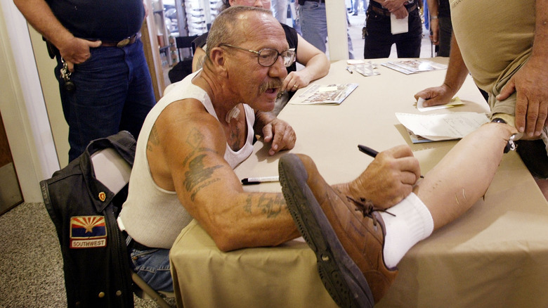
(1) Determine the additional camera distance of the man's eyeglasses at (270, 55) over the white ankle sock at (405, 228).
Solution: 26.5 centimeters
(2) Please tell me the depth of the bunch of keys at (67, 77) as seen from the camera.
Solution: 161.1 centimeters
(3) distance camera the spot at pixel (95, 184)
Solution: 106.5 centimeters
